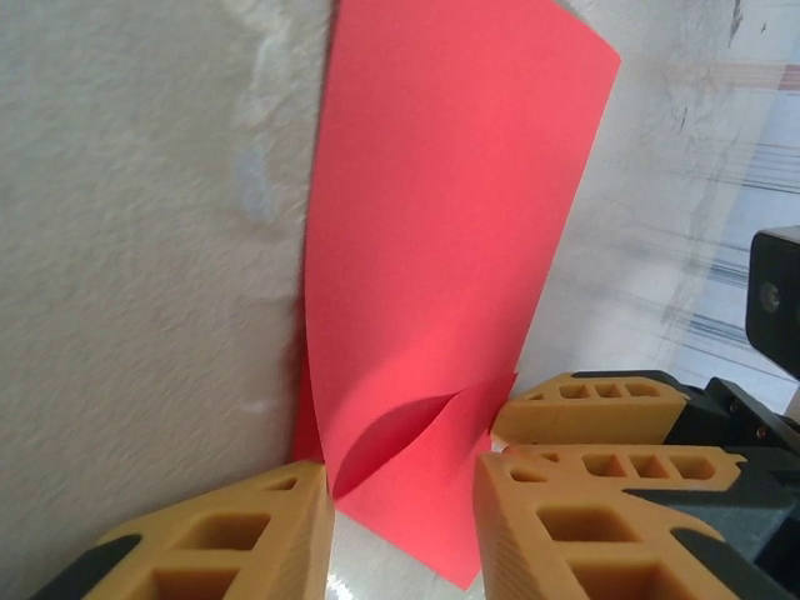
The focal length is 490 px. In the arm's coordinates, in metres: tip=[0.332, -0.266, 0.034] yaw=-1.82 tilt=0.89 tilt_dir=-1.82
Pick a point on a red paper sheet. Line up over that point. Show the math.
Red paper sheet: at (463, 109)
Spot straight below the gripper: (338, 436)
Error right in the picture ≈ 0.038 m
Error up in the picture ≈ 0.062 m
Picture right, in the arm's axes = (cos(yaw), sin(yaw)) = (cos(-1.82), sin(-1.82)) = (-0.247, -0.969)
Picture up, in the arm's axes = (-sin(yaw), cos(yaw)) = (0.969, -0.247)
Move = error right × picture right + error up × picture up = 0.038 × (-0.247, -0.969) + 0.062 × (0.969, -0.247) = (0.051, -0.052) m
Goal = tip + move = (0.332, -0.266) + (0.051, -0.052) = (0.383, -0.318) m
Distance to move = √(0.051² + (-0.052)²) = 0.073 m
Lined up before moving (within 0.02 m)? 0.073 ≥ 0.02, so no
